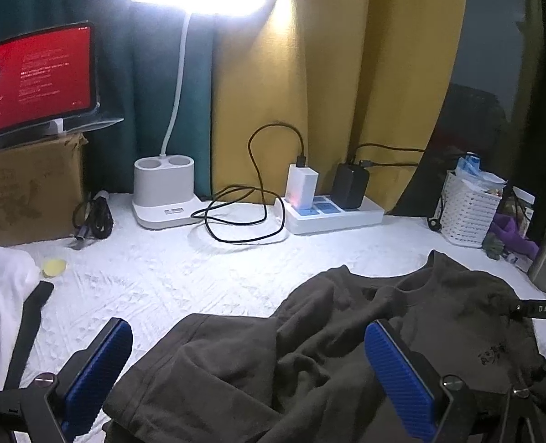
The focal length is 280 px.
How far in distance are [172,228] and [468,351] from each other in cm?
40.1

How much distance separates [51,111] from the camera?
0.243 m

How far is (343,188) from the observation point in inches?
16.79

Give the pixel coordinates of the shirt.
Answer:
[297, 397]

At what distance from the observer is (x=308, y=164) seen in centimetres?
43.7

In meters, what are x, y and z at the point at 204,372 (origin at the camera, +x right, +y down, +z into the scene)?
(-0.040, 0.091, 0.148)

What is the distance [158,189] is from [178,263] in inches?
5.13

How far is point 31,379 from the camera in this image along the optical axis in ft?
0.430

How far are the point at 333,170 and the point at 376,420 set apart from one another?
0.381m

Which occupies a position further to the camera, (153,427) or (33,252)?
(33,252)

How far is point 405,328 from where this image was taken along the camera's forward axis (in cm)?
25.5

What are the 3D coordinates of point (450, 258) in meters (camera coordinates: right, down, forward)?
(0.277, 0.051, 0.369)

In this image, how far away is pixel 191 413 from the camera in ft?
0.411

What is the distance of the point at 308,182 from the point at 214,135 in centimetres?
15.6

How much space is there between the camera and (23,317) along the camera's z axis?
0.161 m

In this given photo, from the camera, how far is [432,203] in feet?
1.643

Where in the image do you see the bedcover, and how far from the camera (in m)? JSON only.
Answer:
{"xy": [169, 278], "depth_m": 0.275}

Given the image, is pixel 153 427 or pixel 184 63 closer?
pixel 153 427

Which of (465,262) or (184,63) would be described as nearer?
(184,63)
